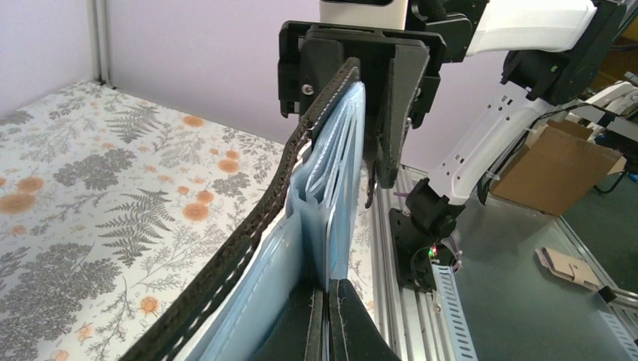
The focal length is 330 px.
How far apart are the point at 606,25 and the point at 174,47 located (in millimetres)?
779

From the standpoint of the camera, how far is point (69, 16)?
2.150 feet

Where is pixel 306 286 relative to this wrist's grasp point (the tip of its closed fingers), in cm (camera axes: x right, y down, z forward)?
(-0.5, -0.6, -1.0)

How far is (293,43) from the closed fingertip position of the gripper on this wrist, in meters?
0.158

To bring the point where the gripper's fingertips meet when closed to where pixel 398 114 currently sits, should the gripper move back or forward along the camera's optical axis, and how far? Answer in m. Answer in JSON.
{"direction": "forward", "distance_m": 0.063}

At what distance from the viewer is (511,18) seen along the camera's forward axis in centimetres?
31.4

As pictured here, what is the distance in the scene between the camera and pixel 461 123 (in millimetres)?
819

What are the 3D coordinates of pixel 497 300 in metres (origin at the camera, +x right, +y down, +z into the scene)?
(0.331, 0.226, 0.603)

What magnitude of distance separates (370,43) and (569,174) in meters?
0.927

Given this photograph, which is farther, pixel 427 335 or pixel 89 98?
pixel 89 98

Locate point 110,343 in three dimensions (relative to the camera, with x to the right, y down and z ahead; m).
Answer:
(-0.235, 0.183, 0.360)

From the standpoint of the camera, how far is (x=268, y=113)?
2.728ft

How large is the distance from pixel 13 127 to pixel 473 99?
93.5cm

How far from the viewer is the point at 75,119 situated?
2.062ft

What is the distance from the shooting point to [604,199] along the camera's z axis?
311.1cm

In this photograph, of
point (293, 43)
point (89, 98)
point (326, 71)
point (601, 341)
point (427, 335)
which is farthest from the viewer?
point (89, 98)

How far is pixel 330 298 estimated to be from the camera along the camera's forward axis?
80mm

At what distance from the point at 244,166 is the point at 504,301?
0.571 m

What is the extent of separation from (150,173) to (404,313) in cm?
49.8

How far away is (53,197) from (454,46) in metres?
0.570

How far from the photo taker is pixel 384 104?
0.603ft

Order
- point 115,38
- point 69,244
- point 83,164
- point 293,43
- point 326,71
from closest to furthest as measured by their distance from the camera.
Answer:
1. point 326,71
2. point 293,43
3. point 69,244
4. point 83,164
5. point 115,38

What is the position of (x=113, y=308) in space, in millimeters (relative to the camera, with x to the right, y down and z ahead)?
(-249, 156, 389)

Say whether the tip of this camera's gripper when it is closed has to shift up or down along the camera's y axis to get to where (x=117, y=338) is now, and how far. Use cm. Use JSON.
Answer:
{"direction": "down", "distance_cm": 14.6}

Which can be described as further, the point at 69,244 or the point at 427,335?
the point at 427,335

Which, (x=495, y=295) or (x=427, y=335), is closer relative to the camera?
(x=427, y=335)

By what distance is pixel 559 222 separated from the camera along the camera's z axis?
92.8cm
